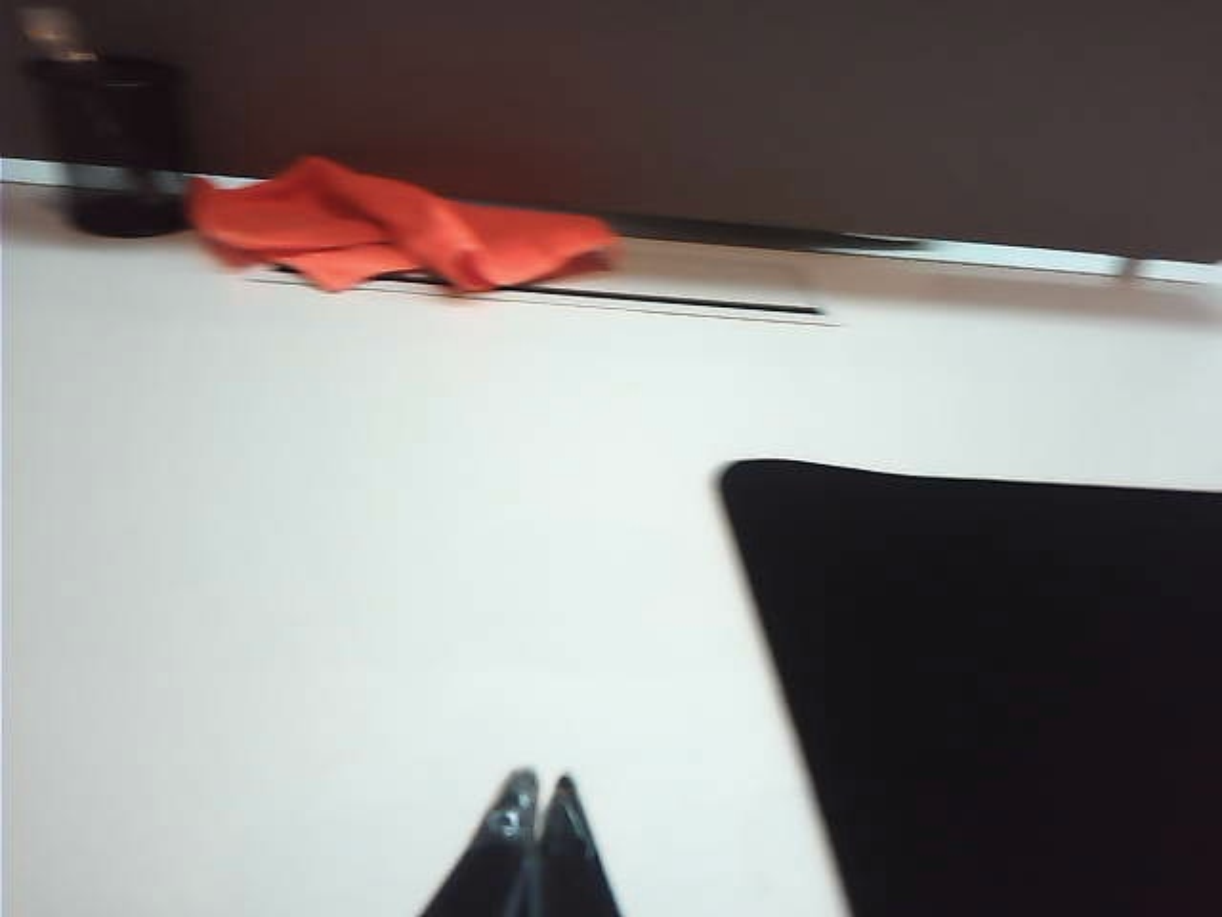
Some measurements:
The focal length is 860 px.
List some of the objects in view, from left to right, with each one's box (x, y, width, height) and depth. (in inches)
red cloth: [187, 157, 428, 133], 24.5 in
black mouse pad: [722, 460, 500, 457], 12.3 in

